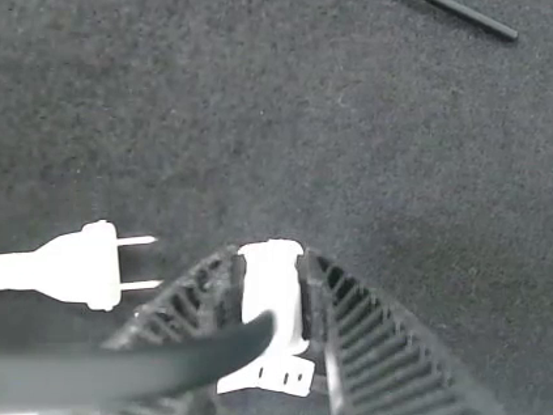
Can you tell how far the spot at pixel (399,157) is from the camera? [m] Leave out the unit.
0.183

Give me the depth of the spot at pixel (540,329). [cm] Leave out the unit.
17.4

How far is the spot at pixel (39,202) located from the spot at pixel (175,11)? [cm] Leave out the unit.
7.3

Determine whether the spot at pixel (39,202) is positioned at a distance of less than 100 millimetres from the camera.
No.

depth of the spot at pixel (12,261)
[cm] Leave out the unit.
18.0

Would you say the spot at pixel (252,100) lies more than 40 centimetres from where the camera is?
No.

